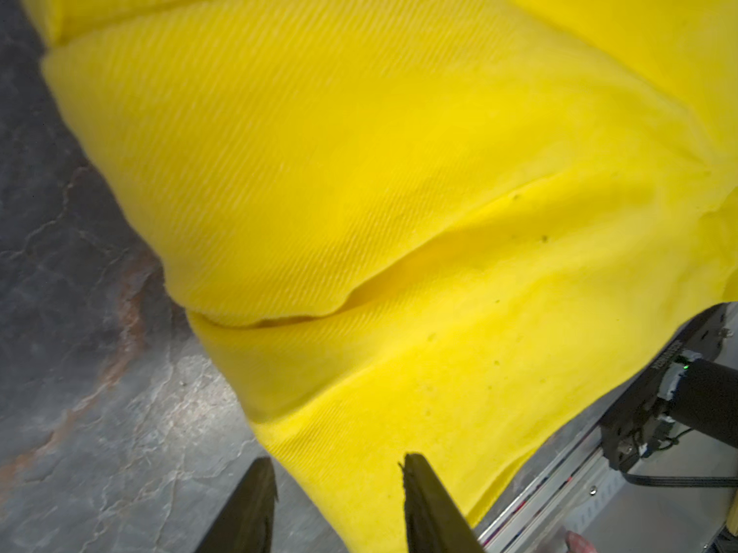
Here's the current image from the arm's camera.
Along the tool axis, the cloth at (x=437, y=200) sits beyond the tool tip by 39 mm.
Depth aside, aligning with the cloth at (x=437, y=200) needs a move of 32 mm right and 65 mm up.
